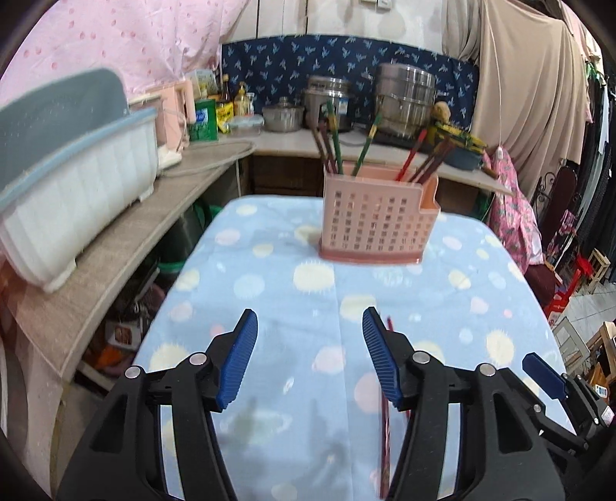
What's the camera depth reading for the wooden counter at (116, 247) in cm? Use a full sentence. The scene depth at the wooden counter at (116, 247) is 28.8 cm.
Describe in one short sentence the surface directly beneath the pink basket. It is a table covered with a light blue cloth with pale dots.
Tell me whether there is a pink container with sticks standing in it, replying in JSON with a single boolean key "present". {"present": true}
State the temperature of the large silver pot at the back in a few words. Can't tell from the photo.
